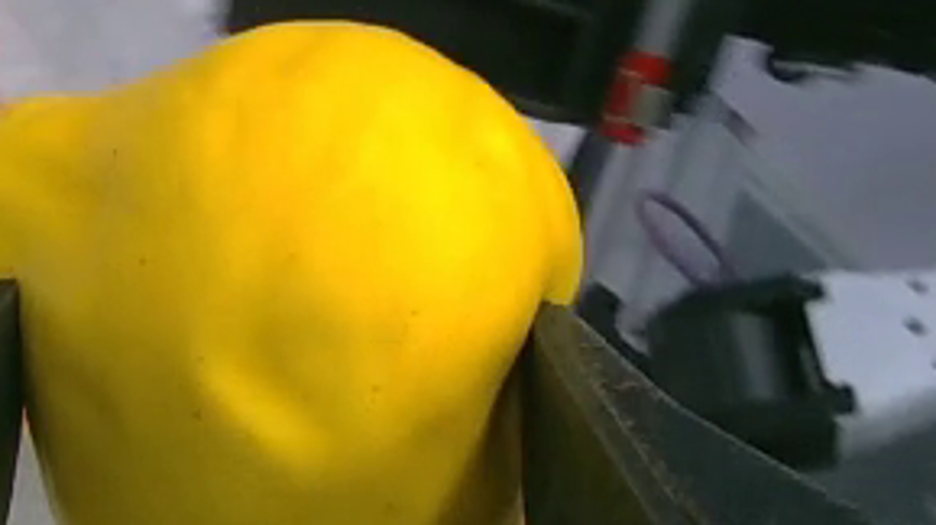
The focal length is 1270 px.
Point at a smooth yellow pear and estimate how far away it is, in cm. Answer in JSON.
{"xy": [289, 244], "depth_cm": 12.2}
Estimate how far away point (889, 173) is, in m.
0.815
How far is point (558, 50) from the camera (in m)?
0.273
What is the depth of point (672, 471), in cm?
9.2
